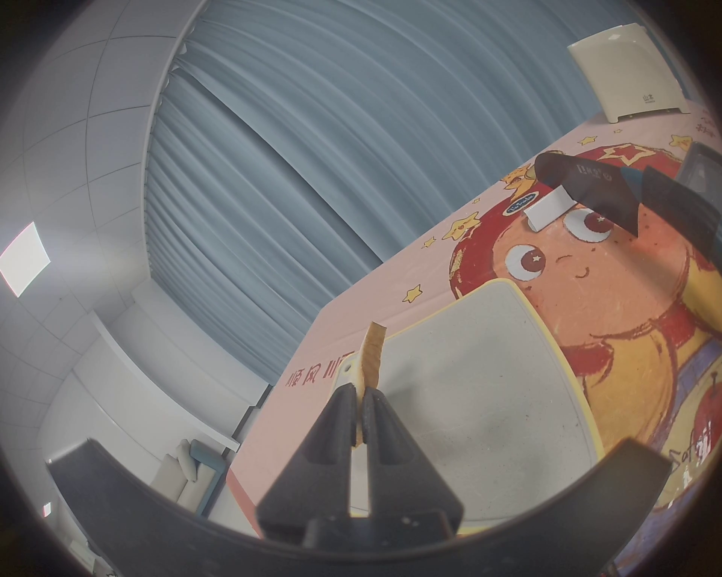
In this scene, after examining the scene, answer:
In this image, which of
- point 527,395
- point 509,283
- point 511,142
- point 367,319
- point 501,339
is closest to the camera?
point 527,395

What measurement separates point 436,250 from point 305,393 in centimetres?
35.0

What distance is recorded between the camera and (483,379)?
0.390 ft

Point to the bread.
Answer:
(371, 355)

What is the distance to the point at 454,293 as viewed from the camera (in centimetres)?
22.0

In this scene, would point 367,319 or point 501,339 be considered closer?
point 501,339

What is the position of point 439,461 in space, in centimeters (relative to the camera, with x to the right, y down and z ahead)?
(5.1, 11.4, 9.6)

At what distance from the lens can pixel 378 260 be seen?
107.0 cm

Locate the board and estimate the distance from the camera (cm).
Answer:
(481,392), 11.2 cm

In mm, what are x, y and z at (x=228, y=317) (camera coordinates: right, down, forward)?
(-1540, 345, 2005)

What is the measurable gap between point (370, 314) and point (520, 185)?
1.177ft

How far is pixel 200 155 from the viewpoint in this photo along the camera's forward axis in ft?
3.098

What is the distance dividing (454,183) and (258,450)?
108.6 centimetres

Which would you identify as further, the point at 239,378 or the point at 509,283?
the point at 239,378

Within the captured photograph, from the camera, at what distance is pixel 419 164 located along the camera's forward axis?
743 mm

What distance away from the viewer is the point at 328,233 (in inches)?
41.28

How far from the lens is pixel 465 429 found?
10.1 cm

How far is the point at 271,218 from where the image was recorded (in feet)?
3.621

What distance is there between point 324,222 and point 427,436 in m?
1.029
